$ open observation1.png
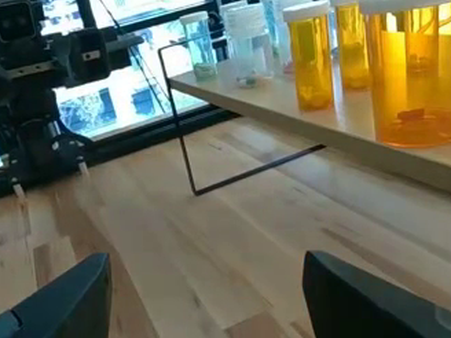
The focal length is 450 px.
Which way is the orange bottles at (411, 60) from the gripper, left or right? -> right
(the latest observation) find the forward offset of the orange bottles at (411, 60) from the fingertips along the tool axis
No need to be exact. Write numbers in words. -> ninety-six millimetres
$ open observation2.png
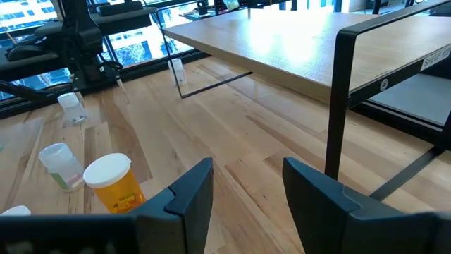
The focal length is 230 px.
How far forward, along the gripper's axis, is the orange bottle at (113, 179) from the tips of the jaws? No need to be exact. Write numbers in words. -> ninety-three millimetres
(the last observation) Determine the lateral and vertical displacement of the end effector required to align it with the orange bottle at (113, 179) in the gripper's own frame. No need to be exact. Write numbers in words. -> one hundred twenty-four millimetres to the left / seventy millimetres down
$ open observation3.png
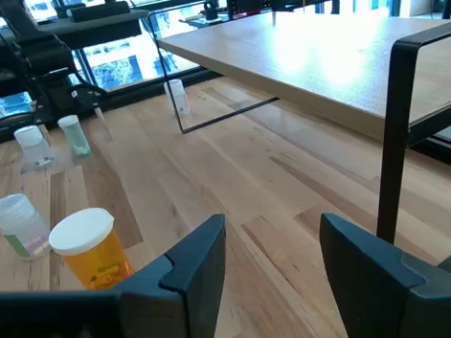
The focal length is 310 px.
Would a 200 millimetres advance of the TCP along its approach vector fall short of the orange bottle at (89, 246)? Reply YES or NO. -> NO
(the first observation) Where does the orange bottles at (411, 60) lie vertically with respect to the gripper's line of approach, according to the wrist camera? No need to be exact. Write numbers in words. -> forty-two millimetres up
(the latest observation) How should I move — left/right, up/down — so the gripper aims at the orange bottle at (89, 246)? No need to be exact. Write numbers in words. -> one hundred twenty-five millimetres to the left / seventy-two millimetres down
